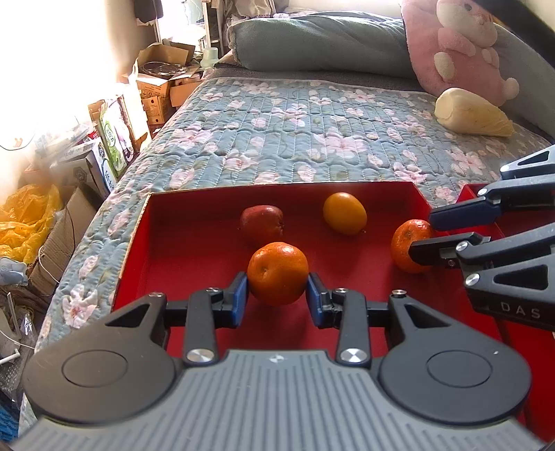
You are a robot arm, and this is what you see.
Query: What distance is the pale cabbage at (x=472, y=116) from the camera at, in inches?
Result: 13.3
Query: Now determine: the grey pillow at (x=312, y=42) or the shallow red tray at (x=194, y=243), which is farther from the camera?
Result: grey pillow
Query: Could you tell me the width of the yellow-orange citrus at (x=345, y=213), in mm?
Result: 32
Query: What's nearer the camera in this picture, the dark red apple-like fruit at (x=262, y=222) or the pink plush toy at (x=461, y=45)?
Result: dark red apple-like fruit
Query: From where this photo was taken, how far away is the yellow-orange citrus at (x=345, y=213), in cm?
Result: 20.1
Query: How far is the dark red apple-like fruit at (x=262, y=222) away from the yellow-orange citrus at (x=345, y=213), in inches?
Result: 2.6
